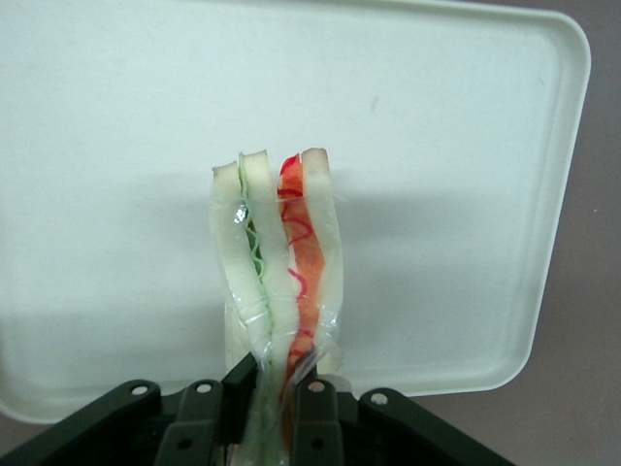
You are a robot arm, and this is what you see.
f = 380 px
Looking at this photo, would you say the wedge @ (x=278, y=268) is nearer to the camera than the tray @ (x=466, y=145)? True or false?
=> true
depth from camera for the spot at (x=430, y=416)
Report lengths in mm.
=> about 102 mm
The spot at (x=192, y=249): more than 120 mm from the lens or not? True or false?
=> true
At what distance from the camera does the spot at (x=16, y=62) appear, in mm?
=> about 199 mm
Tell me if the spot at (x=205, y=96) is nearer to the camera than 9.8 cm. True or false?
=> false
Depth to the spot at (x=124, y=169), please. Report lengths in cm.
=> about 22.1 cm
